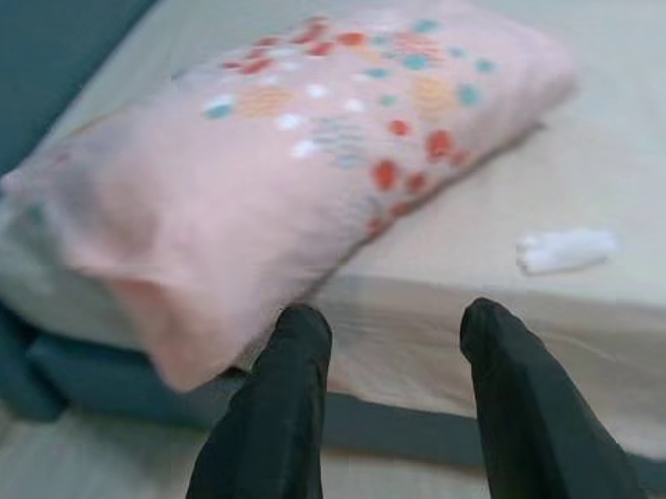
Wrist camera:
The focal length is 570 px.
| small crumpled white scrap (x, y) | (567, 249) |
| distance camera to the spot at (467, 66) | 24.3in. |
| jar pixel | Not in frame. |
